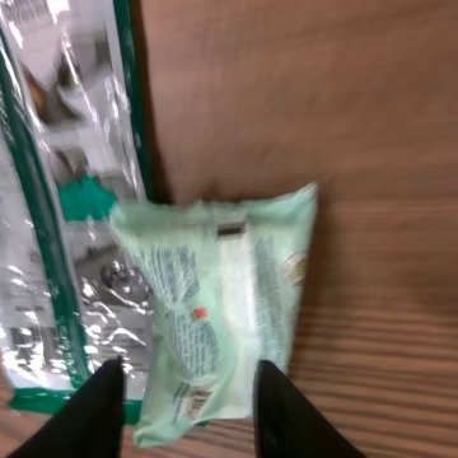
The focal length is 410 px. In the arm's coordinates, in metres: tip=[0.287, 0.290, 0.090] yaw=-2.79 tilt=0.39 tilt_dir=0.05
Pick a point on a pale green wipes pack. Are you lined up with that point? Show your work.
Pale green wipes pack: pixel (216, 253)
Spot straight below the gripper: (255, 272)
Gap right in the image ≈ -0.015 m
Gap up in the image ≈ 0.006 m
Image right, in the arm's axes = (cos(yaw), sin(yaw)) = (cos(-2.79), sin(-2.79)) = (-0.939, -0.344)
Image up, in the arm's axes = (-sin(yaw), cos(yaw)) = (0.344, -0.939)
Move = gap right * image right + gap up * image up = -0.015 * (-0.939, -0.344) + 0.006 * (0.344, -0.939) = (0.016, 0.000) m
Goal = tip + move = (0.287, 0.290) + (0.016, 0.000) = (0.303, 0.290) m
Distance to move = sqrt(0.016^2 + 0.000^2) = 0.016 m
Lined up (within 0.02 m)? 0.016 < 0.02, so yes
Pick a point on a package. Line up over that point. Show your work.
Package: pixel (24, 65)
Spot straight below the gripper: (255, 272)
Gap right in the image ≈ -0.119 m
Gap up in the image ≈ 0.074 m
Image right, in the arm's axes = (cos(yaw), sin(yaw)) = (cos(-2.79), sin(-2.79)) = (-0.939, -0.344)
Image up, in the arm's axes = (-sin(yaw), cos(yaw)) = (0.344, -0.939)
Move = gap right * image right + gap up * image up = -0.119 * (-0.939, -0.344) + 0.074 * (0.344, -0.939) = (0.137, -0.029) m
Goal = tip + move = (0.287, 0.290) + (0.137, -0.029) = (0.424, 0.261) m
Distance to move = sqrt(0.137^2 + (-0.029)^2) = 0.140 m
Lined up before moving (within 0.02 m)? 0.140 >= 0.02, so no
